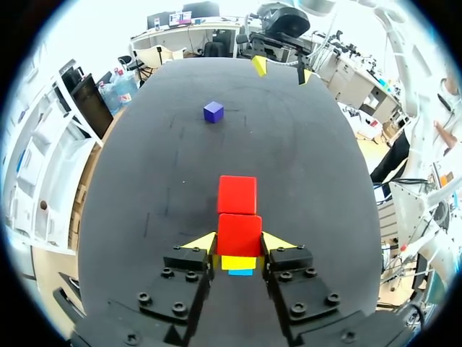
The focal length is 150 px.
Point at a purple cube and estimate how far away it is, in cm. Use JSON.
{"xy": [213, 111], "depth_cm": 28.1}
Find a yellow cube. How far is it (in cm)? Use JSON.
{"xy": [238, 262], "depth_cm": 11.1}
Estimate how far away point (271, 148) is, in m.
0.293
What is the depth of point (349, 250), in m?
0.212
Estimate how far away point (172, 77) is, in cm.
39.7
